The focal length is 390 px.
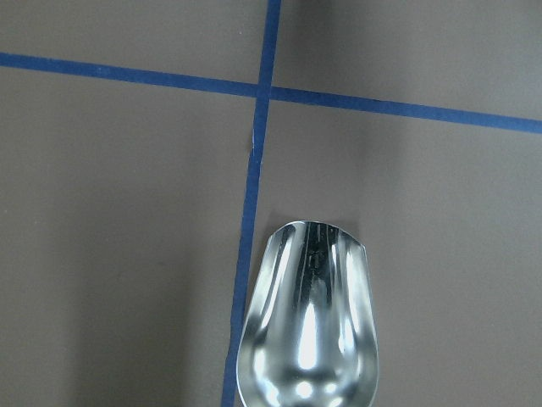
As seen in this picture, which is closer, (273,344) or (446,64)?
(273,344)

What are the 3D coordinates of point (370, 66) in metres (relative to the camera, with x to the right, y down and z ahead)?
(0.078, -0.107, 0.308)

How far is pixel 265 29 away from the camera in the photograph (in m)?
0.303

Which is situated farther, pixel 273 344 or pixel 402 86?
pixel 402 86

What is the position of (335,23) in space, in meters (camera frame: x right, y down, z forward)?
(0.050, -0.140, 0.306)

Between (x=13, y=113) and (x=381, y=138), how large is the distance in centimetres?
28.2

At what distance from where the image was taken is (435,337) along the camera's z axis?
31.7 cm

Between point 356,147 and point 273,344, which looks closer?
point 273,344

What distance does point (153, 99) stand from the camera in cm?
29.9

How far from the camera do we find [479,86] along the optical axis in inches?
12.35

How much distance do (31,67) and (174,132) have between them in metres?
0.116

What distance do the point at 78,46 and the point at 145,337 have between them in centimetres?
22.7

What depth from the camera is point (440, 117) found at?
312 millimetres

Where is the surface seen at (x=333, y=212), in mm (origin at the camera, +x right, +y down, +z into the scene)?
(48, 8, 309)

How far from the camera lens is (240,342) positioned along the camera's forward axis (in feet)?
0.959

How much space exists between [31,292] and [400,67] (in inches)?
13.14

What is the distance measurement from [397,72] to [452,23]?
0.060 m

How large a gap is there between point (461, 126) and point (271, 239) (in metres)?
0.177

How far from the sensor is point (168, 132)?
300 mm

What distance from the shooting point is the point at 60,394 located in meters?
0.301

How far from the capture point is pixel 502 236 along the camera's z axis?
318 mm
